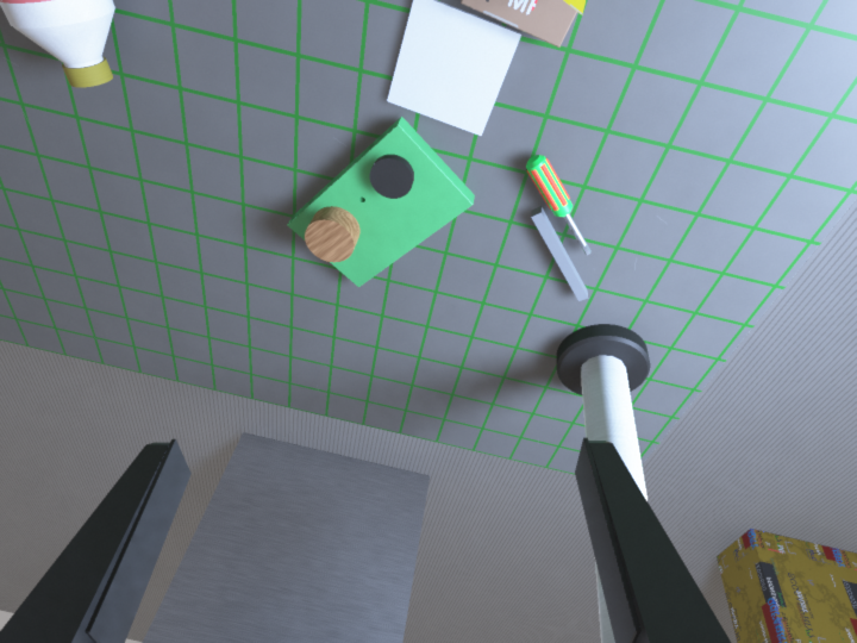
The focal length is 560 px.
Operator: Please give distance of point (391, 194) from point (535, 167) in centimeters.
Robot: 11.7 cm.
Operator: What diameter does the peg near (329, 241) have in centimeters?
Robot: 4.3 cm.
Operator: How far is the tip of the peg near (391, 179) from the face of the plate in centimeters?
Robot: 0.8 cm.
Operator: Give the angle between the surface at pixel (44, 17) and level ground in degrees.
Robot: 19°.
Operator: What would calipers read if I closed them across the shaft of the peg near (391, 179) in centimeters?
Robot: 3.5 cm.
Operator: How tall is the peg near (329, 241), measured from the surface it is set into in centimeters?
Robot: 2.2 cm.
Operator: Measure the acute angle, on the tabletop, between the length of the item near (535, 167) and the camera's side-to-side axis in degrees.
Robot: 55°.
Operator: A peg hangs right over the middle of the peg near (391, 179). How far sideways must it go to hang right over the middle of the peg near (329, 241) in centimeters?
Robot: 7.7 cm.
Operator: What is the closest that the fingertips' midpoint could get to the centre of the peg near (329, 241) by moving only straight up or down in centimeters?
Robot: 21.8 cm.
